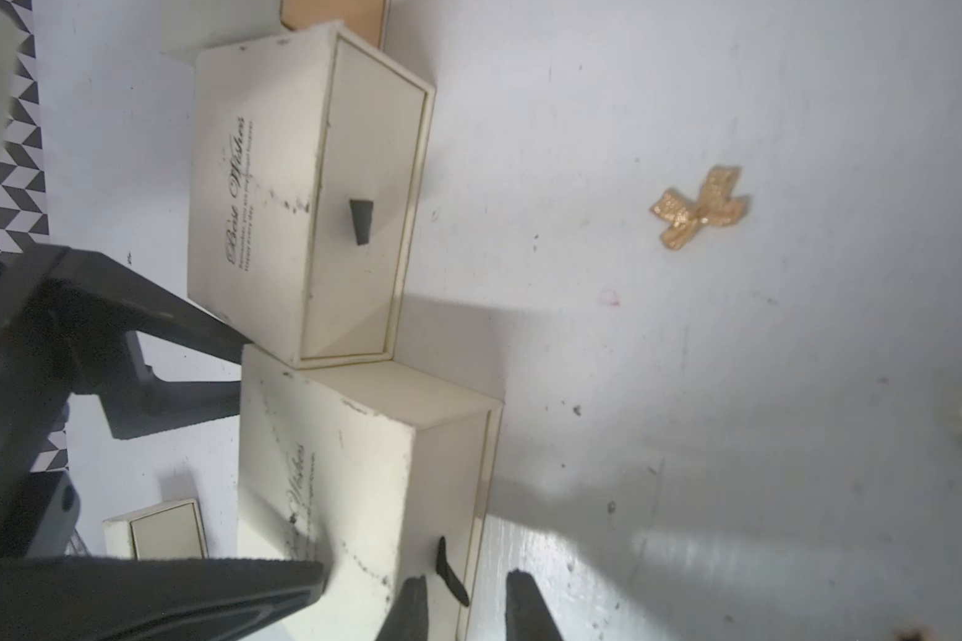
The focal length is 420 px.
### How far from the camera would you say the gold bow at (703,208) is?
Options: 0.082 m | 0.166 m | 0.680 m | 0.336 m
0.082 m

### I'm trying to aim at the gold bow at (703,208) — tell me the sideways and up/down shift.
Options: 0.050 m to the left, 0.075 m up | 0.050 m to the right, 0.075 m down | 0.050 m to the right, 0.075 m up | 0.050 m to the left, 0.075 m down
0.050 m to the right, 0.075 m up

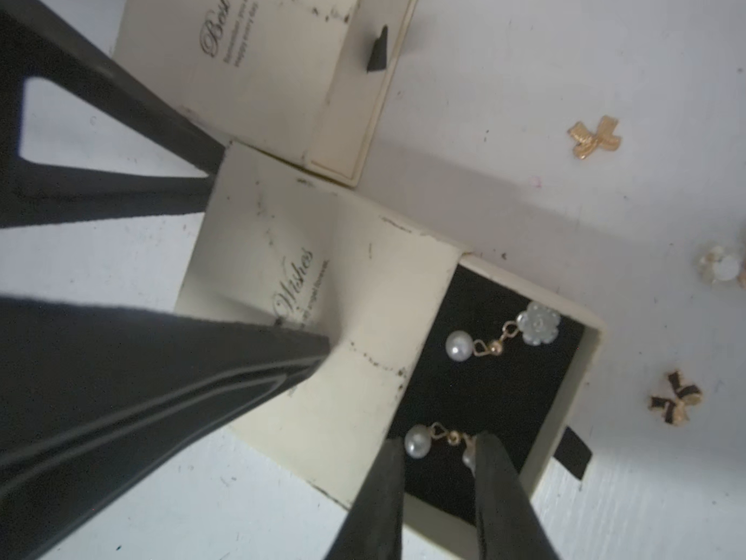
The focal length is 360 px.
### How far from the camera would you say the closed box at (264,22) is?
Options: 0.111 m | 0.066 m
0.111 m

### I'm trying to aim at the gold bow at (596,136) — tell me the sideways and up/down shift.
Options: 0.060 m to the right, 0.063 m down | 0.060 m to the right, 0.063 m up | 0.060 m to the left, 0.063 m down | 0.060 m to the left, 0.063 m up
0.060 m to the right, 0.063 m up

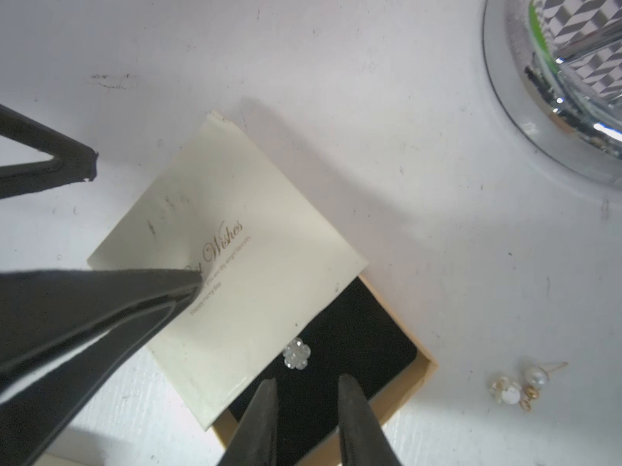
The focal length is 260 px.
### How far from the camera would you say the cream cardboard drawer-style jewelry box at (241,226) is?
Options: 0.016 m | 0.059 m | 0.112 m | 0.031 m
0.112 m

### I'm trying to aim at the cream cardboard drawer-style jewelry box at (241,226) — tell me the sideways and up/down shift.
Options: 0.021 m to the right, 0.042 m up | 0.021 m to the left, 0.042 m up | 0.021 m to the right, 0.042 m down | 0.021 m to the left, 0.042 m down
0.021 m to the left, 0.042 m up

